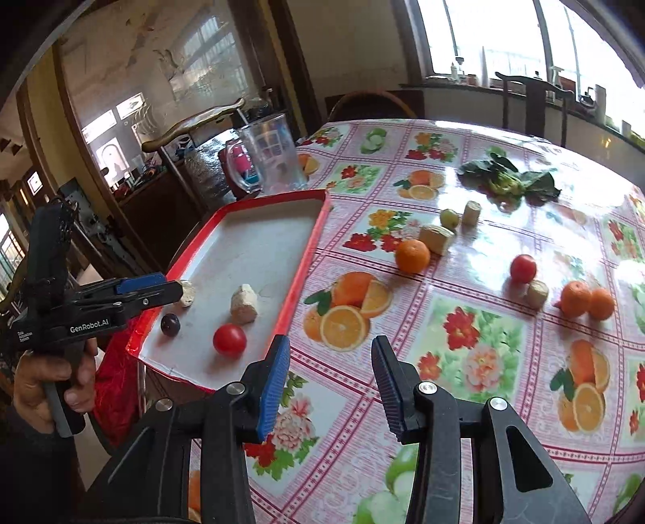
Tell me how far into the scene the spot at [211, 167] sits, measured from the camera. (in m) Approx. 0.697 metres.
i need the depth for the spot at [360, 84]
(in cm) Approx. 137.1 centimetres.
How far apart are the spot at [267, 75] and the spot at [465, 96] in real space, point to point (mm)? Approx. 1283 millimetres.
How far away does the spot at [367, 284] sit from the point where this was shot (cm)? Approx. 24.7 centimetres.
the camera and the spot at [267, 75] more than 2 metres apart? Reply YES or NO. NO.
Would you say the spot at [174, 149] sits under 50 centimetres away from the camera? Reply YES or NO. NO.
